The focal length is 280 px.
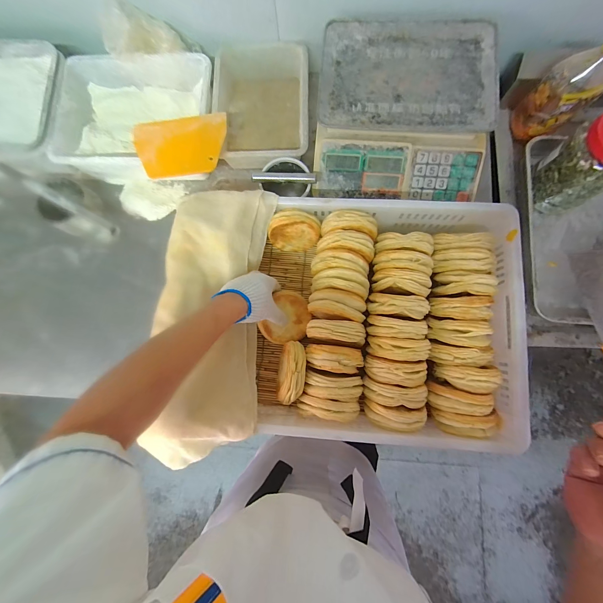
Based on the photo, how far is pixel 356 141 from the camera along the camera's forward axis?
572 mm

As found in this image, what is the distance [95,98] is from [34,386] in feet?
2.374

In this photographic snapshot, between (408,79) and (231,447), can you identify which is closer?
(408,79)

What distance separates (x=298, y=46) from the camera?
25.66 inches

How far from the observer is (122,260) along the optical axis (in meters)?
0.677

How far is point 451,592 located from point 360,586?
1.670m

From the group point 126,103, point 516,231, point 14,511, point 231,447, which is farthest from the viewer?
point 231,447

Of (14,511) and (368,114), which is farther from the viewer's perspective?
(368,114)

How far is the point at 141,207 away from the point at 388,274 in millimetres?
597

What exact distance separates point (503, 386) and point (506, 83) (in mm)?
694

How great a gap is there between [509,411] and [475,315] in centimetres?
17.4

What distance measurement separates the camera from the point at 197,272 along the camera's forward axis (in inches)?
20.07

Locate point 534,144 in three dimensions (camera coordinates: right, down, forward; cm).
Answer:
(52.9, -35.6, 63.5)

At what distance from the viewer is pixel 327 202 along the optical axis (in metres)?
0.520

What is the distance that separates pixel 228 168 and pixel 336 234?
14.22 inches

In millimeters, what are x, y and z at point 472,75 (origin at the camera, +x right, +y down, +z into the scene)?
(343, -454, 562)

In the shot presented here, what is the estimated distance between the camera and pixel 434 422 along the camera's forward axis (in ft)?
1.649

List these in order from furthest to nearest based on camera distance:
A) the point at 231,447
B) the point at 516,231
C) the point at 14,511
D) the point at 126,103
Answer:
the point at 231,447
the point at 126,103
the point at 516,231
the point at 14,511

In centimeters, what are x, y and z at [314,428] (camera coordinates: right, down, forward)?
(2.1, 21.7, 47.7)

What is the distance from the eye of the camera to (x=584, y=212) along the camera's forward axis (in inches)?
25.47

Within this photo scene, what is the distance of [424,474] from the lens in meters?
1.344

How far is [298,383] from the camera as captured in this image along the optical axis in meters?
0.483

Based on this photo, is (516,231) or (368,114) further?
(368,114)
